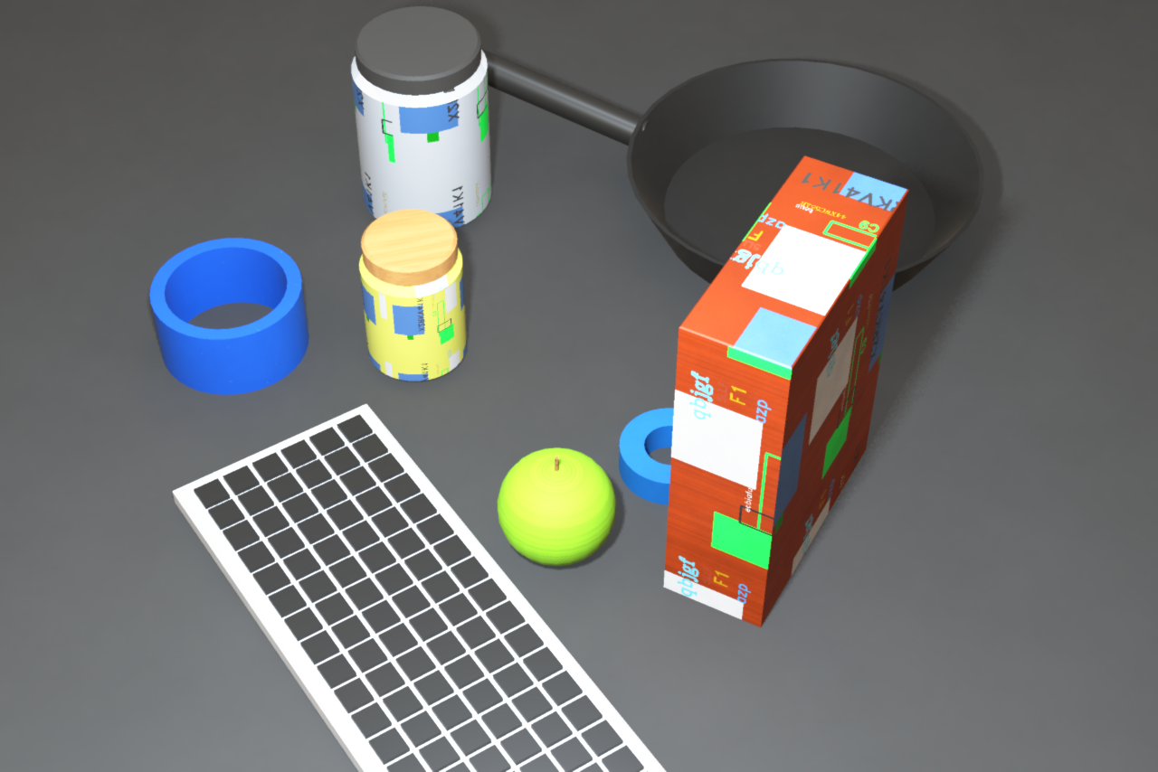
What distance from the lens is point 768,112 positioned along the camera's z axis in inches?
54.18

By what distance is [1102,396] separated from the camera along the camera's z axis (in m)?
1.196

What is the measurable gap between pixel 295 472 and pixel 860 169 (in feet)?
1.550

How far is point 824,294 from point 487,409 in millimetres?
297

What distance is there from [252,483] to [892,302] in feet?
1.427

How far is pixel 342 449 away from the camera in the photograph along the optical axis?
1138 mm

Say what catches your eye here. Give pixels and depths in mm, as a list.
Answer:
- keyboard [399,613]: 1056 mm

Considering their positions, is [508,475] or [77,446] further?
[77,446]

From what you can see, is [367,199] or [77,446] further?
[367,199]

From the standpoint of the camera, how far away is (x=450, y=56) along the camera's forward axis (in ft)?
4.011

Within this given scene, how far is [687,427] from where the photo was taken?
98.7cm

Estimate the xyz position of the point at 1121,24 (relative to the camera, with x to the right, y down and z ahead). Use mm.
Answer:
(420, -280, 1479)

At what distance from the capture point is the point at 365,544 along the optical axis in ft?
3.565

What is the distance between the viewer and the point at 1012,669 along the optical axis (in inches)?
41.28

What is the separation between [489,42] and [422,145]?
9.65 inches

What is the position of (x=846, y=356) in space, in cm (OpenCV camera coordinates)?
(14.3, -1.6, 102.1)

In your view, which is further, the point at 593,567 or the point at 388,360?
the point at 388,360

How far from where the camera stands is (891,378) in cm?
120.6
